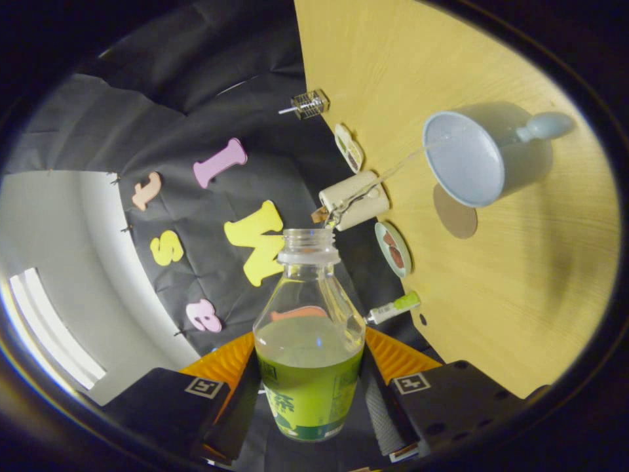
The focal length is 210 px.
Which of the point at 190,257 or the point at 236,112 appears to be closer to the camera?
the point at 236,112

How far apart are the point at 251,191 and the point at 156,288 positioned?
1.009 m

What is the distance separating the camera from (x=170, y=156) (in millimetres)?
868

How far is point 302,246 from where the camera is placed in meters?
0.101

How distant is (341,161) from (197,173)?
2.245 ft

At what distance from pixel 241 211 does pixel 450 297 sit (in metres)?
0.877

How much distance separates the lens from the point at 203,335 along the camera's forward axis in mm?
1076

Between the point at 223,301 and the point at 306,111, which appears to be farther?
the point at 223,301

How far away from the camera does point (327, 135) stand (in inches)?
30.85

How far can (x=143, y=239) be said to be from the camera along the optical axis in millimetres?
1012

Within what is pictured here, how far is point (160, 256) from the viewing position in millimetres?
1009

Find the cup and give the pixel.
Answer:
[465, 157]

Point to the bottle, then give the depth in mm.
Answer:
(308, 341), 82 mm

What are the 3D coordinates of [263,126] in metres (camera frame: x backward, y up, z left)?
(-0.799, 0.557, 0.222)

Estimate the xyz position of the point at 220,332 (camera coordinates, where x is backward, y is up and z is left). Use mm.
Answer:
(-1049, -658, 562)

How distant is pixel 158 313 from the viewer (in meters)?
1.137

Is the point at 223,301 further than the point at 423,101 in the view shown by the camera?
Yes

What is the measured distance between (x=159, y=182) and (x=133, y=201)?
30.9 centimetres

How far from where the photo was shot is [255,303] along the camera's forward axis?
97.8cm
